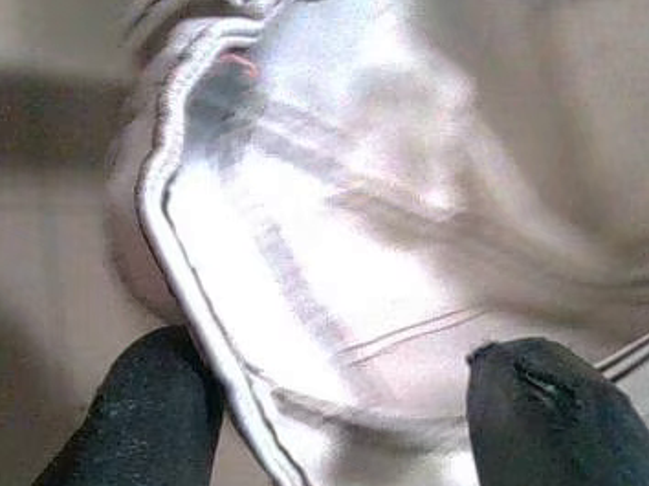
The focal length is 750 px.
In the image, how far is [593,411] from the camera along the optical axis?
74mm

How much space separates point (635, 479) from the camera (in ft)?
0.216

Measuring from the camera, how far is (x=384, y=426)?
10.7 centimetres

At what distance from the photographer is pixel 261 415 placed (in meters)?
0.092

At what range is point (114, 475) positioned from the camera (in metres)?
0.063

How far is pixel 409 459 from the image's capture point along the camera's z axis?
0.346ft

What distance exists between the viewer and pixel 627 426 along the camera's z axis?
7.2 centimetres

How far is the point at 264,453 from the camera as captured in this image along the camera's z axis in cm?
9.5
